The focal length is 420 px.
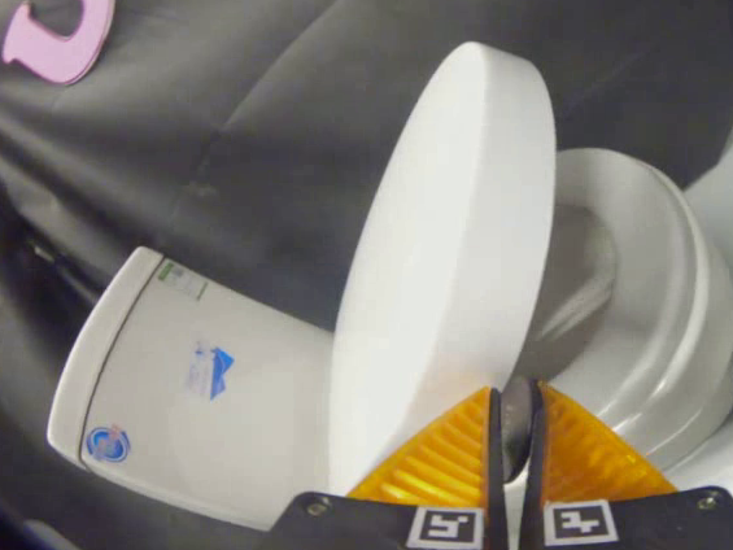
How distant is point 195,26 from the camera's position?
0.512m

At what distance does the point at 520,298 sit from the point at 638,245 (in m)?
0.183

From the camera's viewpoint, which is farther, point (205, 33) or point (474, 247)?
point (205, 33)

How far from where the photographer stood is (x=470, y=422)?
0.381 ft

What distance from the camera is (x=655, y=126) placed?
1.765 feet

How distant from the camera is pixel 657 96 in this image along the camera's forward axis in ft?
1.636

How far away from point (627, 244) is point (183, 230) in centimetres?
76.9

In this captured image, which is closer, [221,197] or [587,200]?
[587,200]

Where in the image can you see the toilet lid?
(443, 270)

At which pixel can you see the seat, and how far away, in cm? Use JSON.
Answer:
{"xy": [637, 270], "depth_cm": 24.2}

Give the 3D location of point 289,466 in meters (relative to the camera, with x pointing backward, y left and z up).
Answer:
(-0.409, 0.098, -0.229)

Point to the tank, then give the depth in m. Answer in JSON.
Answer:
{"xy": [190, 385], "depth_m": 0.412}

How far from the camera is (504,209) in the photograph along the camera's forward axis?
0.128 metres

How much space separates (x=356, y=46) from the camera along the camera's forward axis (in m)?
0.514

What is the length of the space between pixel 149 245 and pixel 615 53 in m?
0.944

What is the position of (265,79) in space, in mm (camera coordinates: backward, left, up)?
(-565, 173, 317)

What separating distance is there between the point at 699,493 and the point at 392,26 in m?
0.613

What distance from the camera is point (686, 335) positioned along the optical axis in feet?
0.668

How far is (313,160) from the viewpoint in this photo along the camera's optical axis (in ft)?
2.147

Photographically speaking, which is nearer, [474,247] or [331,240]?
[474,247]
